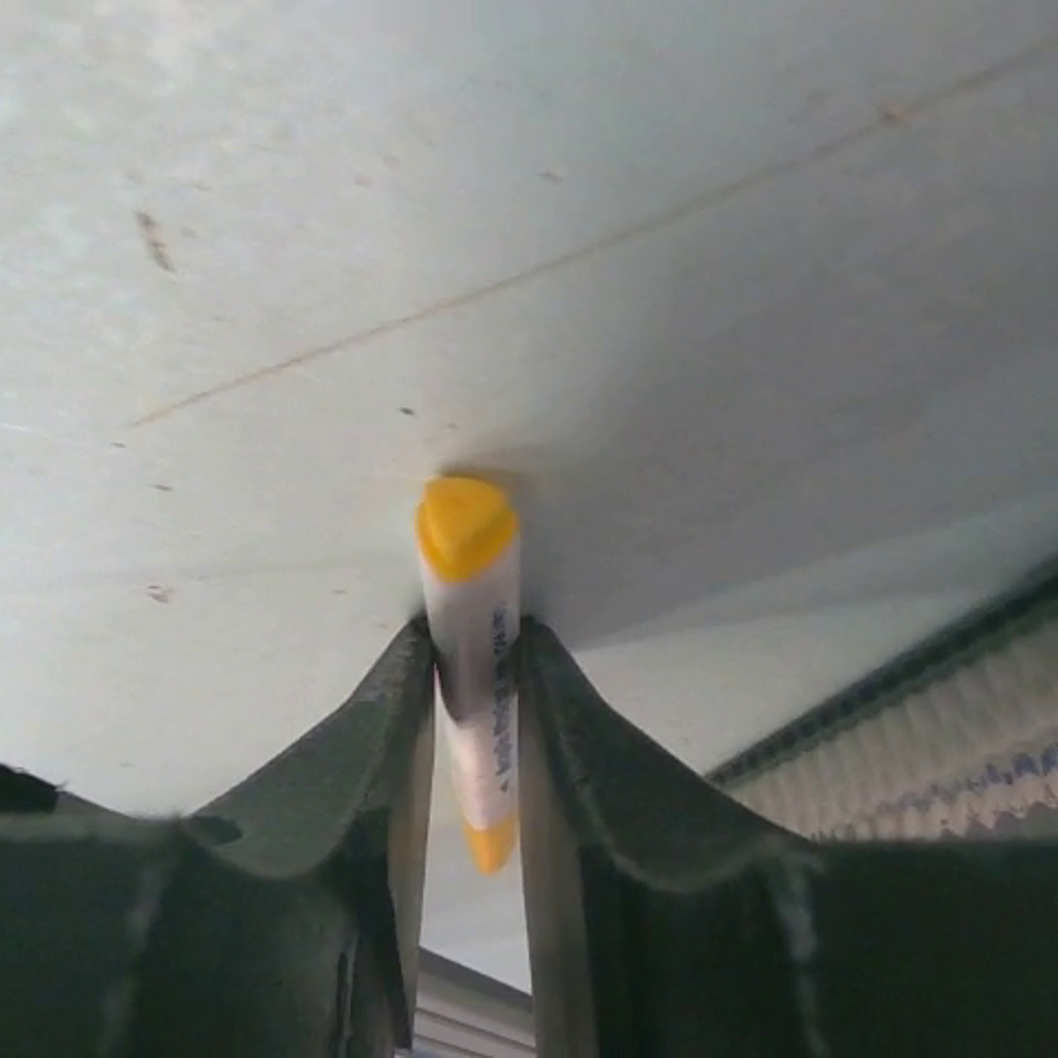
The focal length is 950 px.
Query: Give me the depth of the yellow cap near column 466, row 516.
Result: 11.7cm
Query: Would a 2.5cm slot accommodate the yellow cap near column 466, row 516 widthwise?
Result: yes
